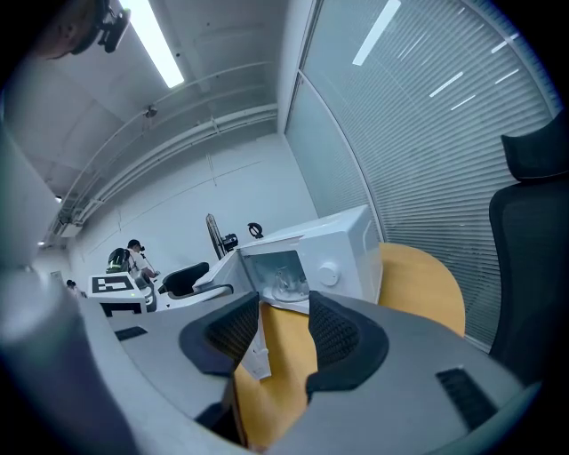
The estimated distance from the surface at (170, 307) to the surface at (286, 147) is 7.8 feet.
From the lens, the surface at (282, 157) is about 7.1 feet away.
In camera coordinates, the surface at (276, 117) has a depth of 6.3 feet.
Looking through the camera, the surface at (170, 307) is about 0.4 feet away.
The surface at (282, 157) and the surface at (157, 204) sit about 8.1 feet from each other.
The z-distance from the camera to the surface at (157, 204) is 6.5 feet.
